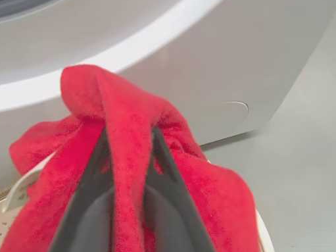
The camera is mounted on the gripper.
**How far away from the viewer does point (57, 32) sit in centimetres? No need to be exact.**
approx. 22 cm

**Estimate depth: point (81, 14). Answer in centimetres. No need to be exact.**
approx. 22 cm

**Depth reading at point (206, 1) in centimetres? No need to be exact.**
approx. 22 cm

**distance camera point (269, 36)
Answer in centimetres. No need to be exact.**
approx. 27 cm

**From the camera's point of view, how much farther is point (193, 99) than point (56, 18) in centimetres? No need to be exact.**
approx. 12 cm

